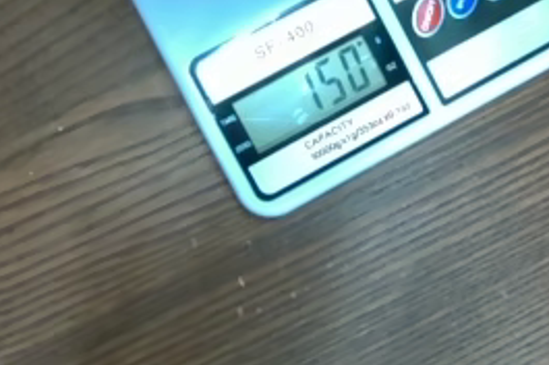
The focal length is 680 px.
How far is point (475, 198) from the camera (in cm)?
25.4
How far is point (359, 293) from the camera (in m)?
0.249
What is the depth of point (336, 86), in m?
0.237
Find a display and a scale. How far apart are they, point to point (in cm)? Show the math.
Display: pixel (334, 79), depth ≈ 23.7 cm
Scale: pixel (353, 19), depth ≈ 23.7 cm
Offset in the image plane ≈ 2.2 cm
Depth offset = 23.7 - 23.7 = 0.0 cm
Distance = √(offset in the image plane² + depth offset²) = √(2.2² + 0.0²) = 2.2 cm
